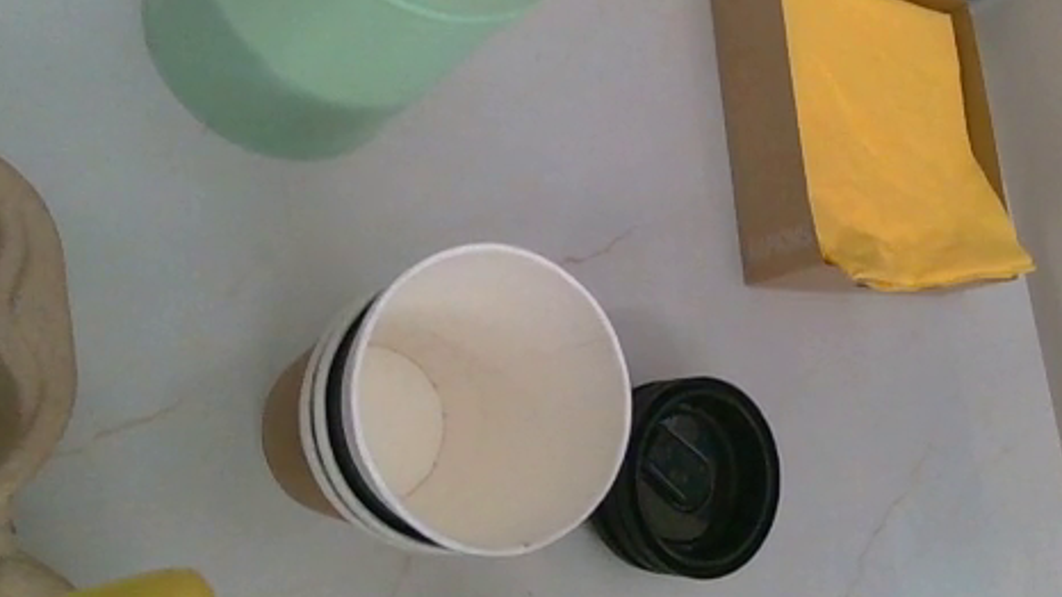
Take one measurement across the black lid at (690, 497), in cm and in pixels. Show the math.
Actual size ≈ 8.9 cm
Edges: (666, 573), (727, 384)
Size in the image = √((727 − 666)² + (573 − 384)²) = 199 px
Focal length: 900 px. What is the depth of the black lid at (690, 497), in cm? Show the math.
Depth = focal length × actual size ÷ size in the image = 900 × 8.9 ÷ 199 = 40.3 cm
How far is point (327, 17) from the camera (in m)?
0.27
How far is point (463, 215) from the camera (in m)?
0.41
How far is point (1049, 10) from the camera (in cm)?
77.8
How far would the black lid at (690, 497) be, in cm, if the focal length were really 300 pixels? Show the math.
Depth = focal length × actual size ÷ size in the image = 300 × 8.9 ÷ 199 = 13.4 cm
